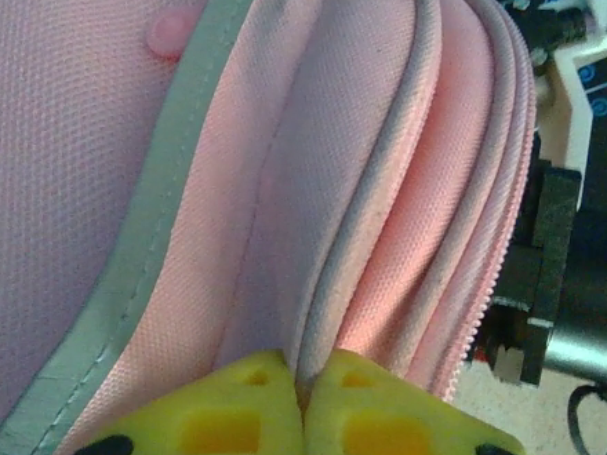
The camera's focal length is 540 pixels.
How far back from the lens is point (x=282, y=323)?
9.2cm
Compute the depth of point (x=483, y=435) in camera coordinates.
6.6cm
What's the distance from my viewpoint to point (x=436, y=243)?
9.5cm
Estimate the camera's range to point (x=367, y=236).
8.8cm
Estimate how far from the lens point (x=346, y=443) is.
7.4cm
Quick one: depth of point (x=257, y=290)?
9.8cm
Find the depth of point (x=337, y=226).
8.8cm
